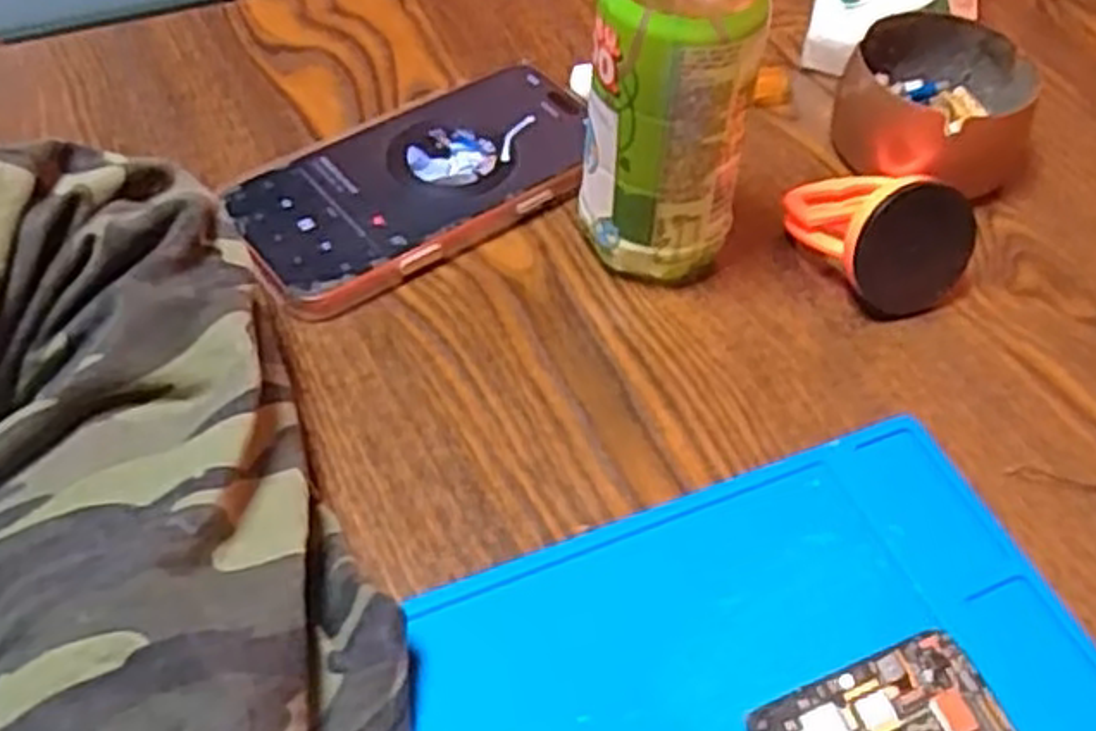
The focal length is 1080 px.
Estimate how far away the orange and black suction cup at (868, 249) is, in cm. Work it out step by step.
Endpoints: (783, 229), (978, 229)
Physical size ~ 7.9 cm
Size in pixels = 978 - 783 = 195 px
Distance from the camera = focal length * physical size / size in pixels = 1080 * 7.9 / 195 = 43.8 cm
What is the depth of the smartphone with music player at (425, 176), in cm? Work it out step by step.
Endpoints: (254, 263), (583, 111)
Physical size ~ 15.4 cm
Size in pixels = sqrt((583 - 254)**2 + (263 - 111)**2) = 362 px
Distance from the camera = focal length * physical size / size in pixels = 1080 * 15.4 / 362 = 45.9 cm
